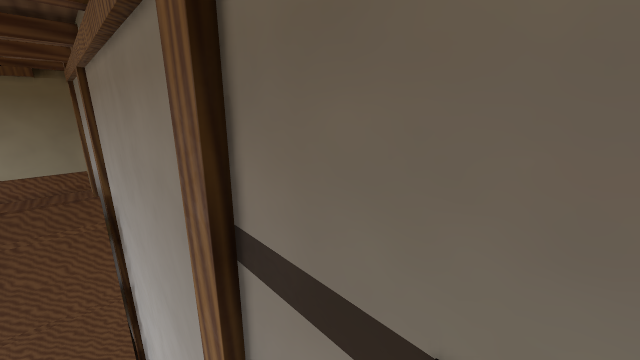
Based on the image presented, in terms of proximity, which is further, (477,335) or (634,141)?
(477,335)

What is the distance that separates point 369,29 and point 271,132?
0.16m

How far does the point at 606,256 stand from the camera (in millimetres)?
127

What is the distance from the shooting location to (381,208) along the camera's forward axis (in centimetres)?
21.8

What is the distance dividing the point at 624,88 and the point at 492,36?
6.1 cm

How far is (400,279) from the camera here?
0.22 m

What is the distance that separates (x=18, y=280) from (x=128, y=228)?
0.72 metres

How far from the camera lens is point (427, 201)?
7.39 inches

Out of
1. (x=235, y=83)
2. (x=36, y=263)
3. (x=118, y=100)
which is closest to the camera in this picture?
(x=235, y=83)

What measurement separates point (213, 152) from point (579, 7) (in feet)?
1.26

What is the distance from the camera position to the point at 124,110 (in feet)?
3.12

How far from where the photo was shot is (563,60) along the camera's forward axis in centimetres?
12.6

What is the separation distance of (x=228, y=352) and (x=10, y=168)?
12.176ft

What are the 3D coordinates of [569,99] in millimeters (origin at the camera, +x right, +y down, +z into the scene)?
(119, -38, 127)

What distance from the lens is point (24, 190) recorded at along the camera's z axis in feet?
6.97

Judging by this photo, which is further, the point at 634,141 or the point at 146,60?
the point at 146,60

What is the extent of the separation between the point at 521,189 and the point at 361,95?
0.12 meters

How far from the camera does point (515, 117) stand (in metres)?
0.14

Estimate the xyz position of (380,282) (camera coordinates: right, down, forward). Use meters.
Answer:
(0.053, 0.089, 0.232)

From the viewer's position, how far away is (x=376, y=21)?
19.1cm

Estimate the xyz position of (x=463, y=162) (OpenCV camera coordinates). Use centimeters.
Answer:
(8.9, -1.1, 16.6)

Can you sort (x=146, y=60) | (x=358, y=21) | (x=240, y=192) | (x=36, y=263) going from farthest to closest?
(x=36, y=263) → (x=146, y=60) → (x=240, y=192) → (x=358, y=21)

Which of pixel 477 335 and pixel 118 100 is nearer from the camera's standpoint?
pixel 477 335
